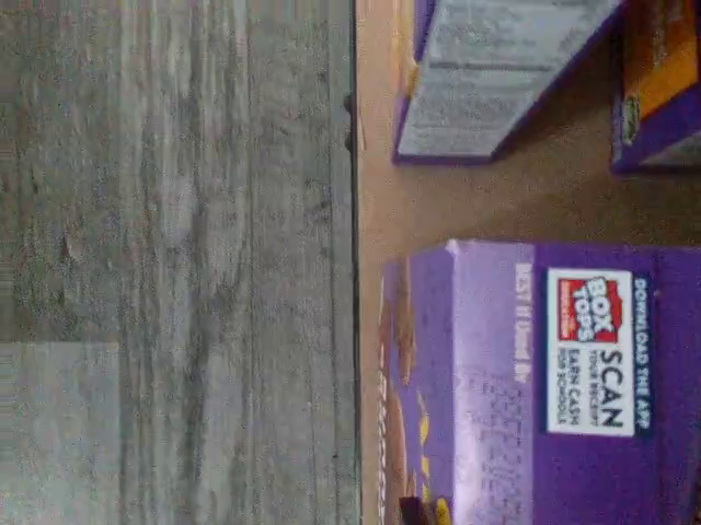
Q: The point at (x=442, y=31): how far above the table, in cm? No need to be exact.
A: 15 centimeters
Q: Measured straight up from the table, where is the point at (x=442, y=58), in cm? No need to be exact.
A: 13 centimeters
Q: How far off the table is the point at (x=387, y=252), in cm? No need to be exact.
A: 0 centimeters
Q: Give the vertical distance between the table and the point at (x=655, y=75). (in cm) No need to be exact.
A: 5 centimeters
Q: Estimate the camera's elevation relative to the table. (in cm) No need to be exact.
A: 32 centimeters
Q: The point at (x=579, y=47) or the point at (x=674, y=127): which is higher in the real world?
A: the point at (x=579, y=47)
